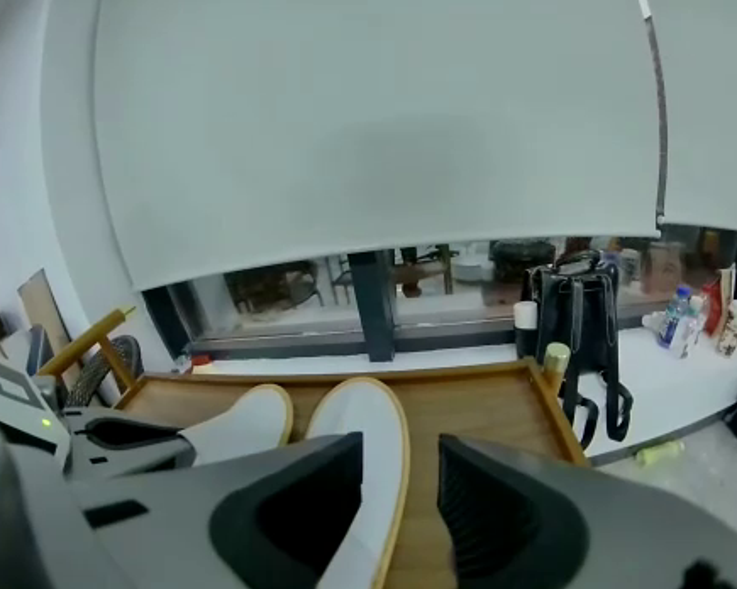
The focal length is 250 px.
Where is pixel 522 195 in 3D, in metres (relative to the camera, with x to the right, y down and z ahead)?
(0.349, -0.235, 0.512)

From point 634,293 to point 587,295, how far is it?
2.138 ft

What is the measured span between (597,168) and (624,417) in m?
0.65

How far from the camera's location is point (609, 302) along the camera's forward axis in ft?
1.53

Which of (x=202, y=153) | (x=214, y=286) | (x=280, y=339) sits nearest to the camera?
(x=202, y=153)

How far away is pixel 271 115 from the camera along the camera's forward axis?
1.769 ft

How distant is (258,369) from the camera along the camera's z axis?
891 mm

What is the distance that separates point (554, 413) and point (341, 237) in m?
0.56

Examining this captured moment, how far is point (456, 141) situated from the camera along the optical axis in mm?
499

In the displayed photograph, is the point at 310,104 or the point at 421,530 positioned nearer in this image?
the point at 421,530

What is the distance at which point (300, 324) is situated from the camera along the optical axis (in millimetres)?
1080

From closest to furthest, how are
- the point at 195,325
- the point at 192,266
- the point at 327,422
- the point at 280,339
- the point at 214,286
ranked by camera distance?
the point at 327,422, the point at 192,266, the point at 280,339, the point at 195,325, the point at 214,286

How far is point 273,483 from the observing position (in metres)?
0.06

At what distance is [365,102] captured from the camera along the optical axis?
50.0 centimetres

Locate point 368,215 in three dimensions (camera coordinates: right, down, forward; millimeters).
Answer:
(-2, -185, 594)

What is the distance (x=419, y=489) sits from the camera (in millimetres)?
179

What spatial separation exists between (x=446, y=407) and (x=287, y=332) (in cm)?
87.7

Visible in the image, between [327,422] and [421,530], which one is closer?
[421,530]

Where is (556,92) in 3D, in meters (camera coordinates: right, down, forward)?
(0.406, -0.471, 0.407)

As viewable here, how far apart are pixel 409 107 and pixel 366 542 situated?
69.3 cm

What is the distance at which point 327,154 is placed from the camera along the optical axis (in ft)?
1.83

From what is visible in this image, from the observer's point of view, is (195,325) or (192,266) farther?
(195,325)

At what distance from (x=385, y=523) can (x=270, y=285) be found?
136.7 cm
